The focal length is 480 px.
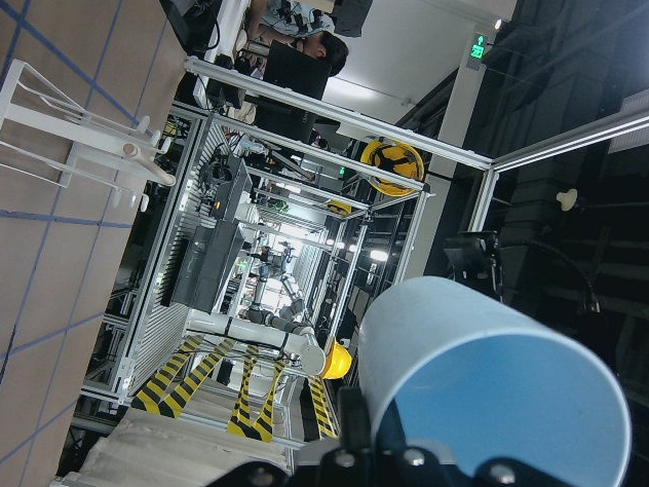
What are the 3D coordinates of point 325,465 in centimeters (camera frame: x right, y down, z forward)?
(0.0, 5.2, 11.0)

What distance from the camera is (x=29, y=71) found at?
62.2 cm

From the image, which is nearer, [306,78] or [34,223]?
[34,223]

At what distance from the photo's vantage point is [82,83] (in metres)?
0.78

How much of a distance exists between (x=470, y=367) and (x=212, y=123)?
1840 millimetres

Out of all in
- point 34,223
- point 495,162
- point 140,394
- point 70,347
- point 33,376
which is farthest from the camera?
point 140,394

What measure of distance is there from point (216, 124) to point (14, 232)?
132.8 cm

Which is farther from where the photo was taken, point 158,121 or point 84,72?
point 158,121

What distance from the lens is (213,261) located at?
1990 millimetres

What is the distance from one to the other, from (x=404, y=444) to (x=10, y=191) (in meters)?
0.73

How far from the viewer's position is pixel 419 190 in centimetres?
196.7

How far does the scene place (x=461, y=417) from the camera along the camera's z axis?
0.625ft

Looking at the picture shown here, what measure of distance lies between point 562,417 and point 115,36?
92.2 cm

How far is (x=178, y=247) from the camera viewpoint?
1.96 meters

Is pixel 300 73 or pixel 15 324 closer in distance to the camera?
pixel 15 324

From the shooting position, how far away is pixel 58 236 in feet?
2.81

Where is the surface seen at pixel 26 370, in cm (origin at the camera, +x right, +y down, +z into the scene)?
(-56.0, 23.8, 89.5)

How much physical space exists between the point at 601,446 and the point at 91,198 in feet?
3.26

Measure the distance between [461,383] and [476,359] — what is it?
12mm

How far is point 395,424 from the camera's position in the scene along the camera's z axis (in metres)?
0.13

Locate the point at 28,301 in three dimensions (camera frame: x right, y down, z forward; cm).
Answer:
(-51.0, 10.0, 82.1)

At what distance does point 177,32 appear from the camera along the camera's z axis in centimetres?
114.3

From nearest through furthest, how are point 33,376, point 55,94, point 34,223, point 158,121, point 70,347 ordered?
point 55,94 → point 34,223 → point 33,376 → point 70,347 → point 158,121
